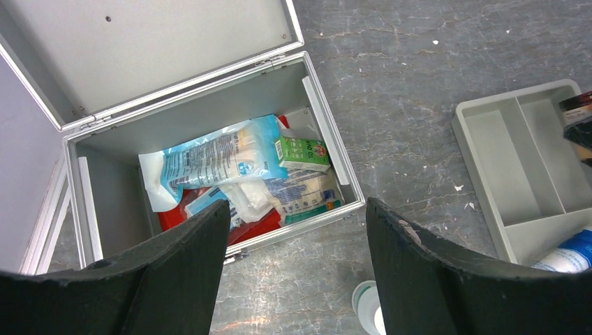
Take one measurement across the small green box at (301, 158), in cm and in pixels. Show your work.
Actual span ≈ 3.5 cm
Opposite edges: (300, 169), (304, 139)
Apparent span = √((304 - 300)² + (169 - 139)²) = 30 px
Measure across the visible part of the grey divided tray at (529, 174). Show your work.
Actual span ≈ 18.8 cm
Opposite edges: (512, 91), (548, 251)
Apparent span = √((548 - 512)² + (251 - 91)²) = 164 px
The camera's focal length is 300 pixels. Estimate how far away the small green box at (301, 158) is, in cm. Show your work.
Distance from the camera = focal length · actual span / apparent span = 300 · 3.5 / 30 = 35.0 cm
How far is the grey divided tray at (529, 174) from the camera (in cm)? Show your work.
Distance from the camera = focal length · actual span / apparent span = 300 · 18.8 / 164 = 34.4 cm
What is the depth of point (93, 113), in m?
0.318
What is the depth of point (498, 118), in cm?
38.0
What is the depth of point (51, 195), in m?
0.422
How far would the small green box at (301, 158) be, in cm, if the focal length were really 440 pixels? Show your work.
Distance from the camera = focal length · actual span / apparent span = 440 · 3.5 / 30 = 51.3 cm
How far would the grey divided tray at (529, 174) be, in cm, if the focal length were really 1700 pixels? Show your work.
Distance from the camera = focal length · actual span / apparent span = 1700 · 18.8 / 164 = 194.9 cm
